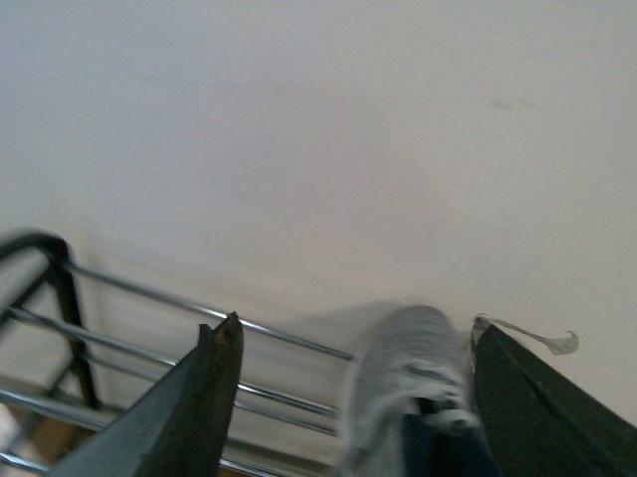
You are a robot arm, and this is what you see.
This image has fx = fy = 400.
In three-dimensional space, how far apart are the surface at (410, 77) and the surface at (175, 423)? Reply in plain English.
About 0.248 metres.
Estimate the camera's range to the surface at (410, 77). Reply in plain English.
Roughly 0.254 metres from the viewpoint.
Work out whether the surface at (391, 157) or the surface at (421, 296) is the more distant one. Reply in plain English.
Farther: the surface at (421, 296)
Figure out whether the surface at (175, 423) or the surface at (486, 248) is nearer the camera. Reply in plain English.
The closer one is the surface at (175, 423).
